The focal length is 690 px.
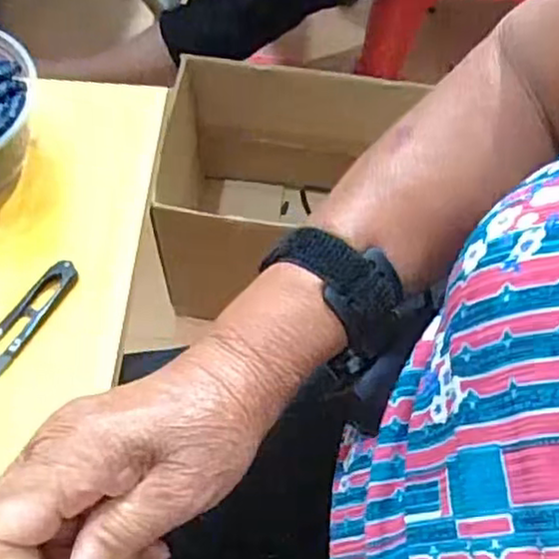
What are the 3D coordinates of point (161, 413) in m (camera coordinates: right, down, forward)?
(-0.044, 0.051, 0.261)

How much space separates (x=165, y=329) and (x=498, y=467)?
2.613 feet

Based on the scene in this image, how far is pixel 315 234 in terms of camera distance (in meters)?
0.318

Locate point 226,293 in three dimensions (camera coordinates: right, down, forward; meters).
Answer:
(-0.076, 0.023, 1.011)

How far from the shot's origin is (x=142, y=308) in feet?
3.220

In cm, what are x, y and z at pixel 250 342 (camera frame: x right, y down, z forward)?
(-1.2, 2.8, 29.6)

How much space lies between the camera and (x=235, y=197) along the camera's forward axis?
1065 mm

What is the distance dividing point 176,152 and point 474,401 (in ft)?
2.704

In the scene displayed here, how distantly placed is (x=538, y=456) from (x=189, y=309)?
819 mm

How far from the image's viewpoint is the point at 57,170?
49.0 centimetres

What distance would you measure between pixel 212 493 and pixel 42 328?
213mm

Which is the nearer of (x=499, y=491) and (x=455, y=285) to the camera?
(x=499, y=491)

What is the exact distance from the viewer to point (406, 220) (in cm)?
31.7

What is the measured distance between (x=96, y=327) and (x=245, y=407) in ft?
0.664

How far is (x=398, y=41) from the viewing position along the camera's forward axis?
47.81 inches

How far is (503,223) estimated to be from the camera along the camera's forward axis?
0.254m

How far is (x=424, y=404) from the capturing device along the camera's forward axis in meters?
0.281

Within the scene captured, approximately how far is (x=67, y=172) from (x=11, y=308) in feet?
0.351

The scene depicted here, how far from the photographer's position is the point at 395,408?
0.303 meters
